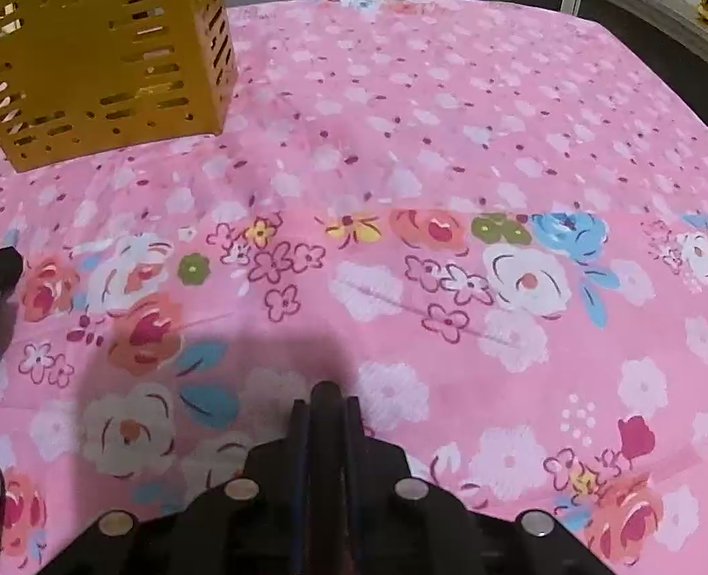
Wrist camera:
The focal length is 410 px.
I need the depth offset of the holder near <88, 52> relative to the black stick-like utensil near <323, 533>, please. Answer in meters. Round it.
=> 0.05 m
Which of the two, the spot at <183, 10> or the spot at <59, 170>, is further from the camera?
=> The spot at <59, 170>
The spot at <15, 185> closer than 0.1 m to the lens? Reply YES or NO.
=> NO
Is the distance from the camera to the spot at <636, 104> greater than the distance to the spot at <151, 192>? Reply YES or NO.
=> YES
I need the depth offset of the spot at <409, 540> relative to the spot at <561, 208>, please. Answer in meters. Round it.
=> -0.11 m
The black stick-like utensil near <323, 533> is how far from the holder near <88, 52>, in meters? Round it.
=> 0.23 m
